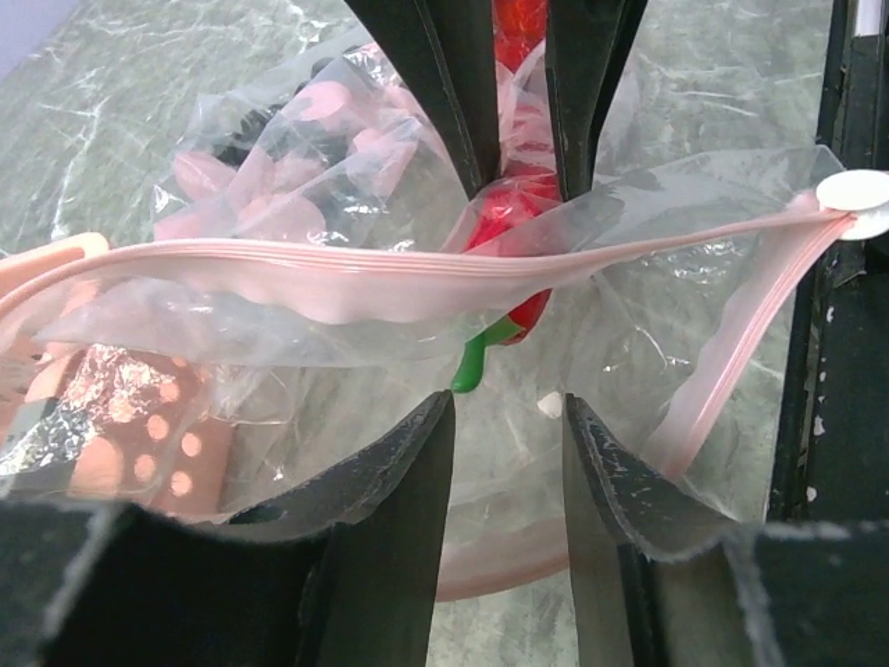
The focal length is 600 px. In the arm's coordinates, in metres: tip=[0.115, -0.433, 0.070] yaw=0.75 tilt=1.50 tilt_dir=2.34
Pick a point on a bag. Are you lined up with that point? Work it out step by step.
Bag: at (293, 263)
Going straight down, the gripper lands at: (508, 407)
Gap right in the image ≈ -0.018 m
Gap up in the image ≈ -0.001 m
Image right, in the arm's axes = (cos(yaw), sin(yaw)) = (cos(0.75), sin(0.75)) = (0.732, 0.682)
Image up, in the arm's axes = (-sin(yaw), cos(yaw)) = (-0.682, 0.732)
Move = gap right * image right + gap up * image up = -0.018 * (0.732, 0.682) + (-0.001) * (-0.682, 0.732) = (-0.012, -0.013) m
New position = tip + move = (0.115, -0.433) + (-0.012, -0.013) = (0.103, -0.446) m
Length of the move = sqrt((-0.012)^2 + (-0.013)^2) = 0.018 m
Lined up (within 0.02 m)? 0.018 < 0.02, so yes
